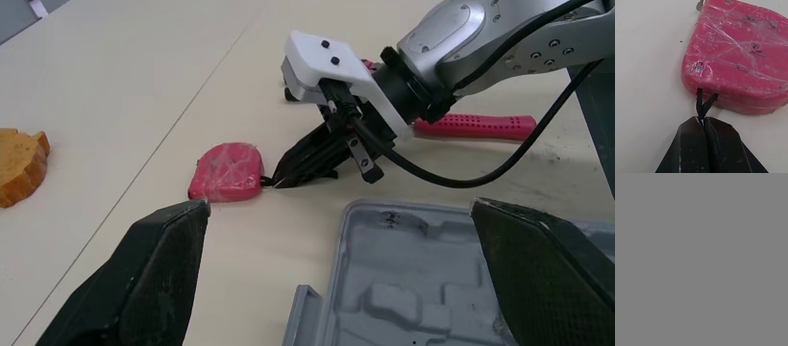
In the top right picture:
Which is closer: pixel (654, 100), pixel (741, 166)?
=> pixel (741, 166)
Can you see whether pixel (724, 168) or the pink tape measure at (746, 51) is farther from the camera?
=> pink tape measure at (746, 51)
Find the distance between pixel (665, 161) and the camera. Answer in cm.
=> 7.2
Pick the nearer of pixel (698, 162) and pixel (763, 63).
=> pixel (698, 162)
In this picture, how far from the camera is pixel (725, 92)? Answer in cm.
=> 9.9
